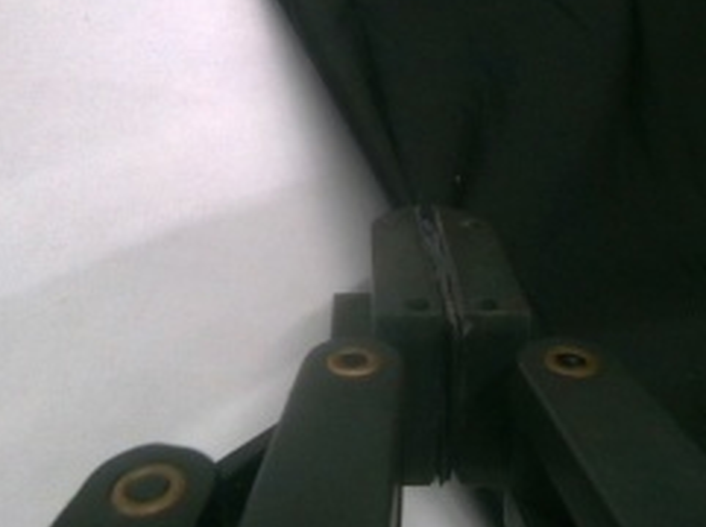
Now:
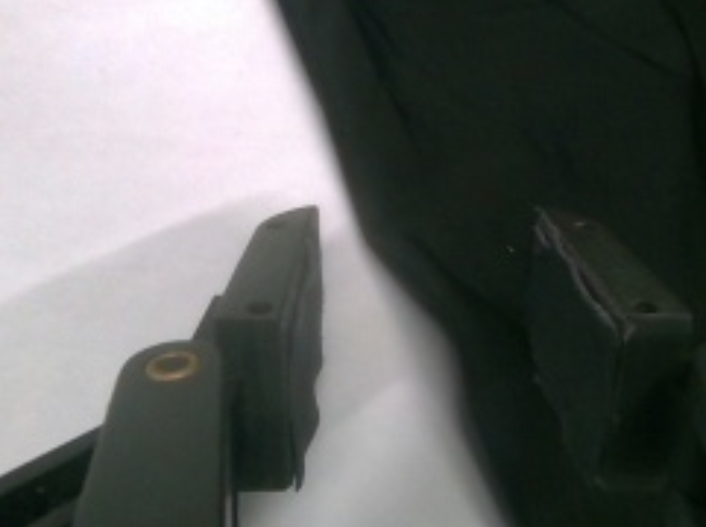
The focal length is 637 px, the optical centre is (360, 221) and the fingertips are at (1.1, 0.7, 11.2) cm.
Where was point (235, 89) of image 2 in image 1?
[218, 39]
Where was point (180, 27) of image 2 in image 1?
out of view
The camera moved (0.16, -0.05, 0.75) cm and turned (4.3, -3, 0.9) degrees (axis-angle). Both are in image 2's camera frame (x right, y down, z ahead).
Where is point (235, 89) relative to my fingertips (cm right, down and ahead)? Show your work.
Match in image 1: (218, 39)
Lens distortion: small
Without the rotation = (218, 39) rotated by (-4.3, 3, -0.9) degrees = (252, 93)
Disparity in x = 252 − 235 = 17 px
Pixels from centre = 252 − 360 = -108 px
Depth = (focal length × move right − pixels from centre × move ahead) ÷ disparity = (637 × 0.16 − (-108) × 0.75) ÷ 17 = (101.92 − (-81)) ÷ 17 = 182.92 ÷ 17 = 10.8 cm
Right of the camera = (x − centre x) × depth ÷ focal length = (235 − 360) × 10.8 ÷ 637 = -2.1 cm
Down from the camera = (y − centre y) × depth ÷ focal length = (89 − 221) × 10.8 ÷ 637 = -2.2 cm
Offset = (right, down, depth) − fingertips = (-2.1, -2.2, 10.8) − (1.1, 0.7, 11.2) = (-3.2, -2.9, -0.4) cm
Between the fingers? no
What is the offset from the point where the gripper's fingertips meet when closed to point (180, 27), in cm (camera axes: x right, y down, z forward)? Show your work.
Match in image 1: out of view, so can't triangulate
Depth by eye ≈ 10.8 cm
Right of the camera = (x − centre x) × depth ÷ focal length = (180 − 360) × 10.8 ÷ 637 = -3.1 cm
Down from the camera = (y − centre y) × depth ÷ focal length = (27 − 221) × 10.8 ÷ 637 = -3.3 cm
Offset = (right, down, depth) − fingertips = (-3.1, -3.3, 10.8) − (1.1, 0.7, 11.2) = (-4.2, -4.0, -0.4) cm
Between the fingers? no
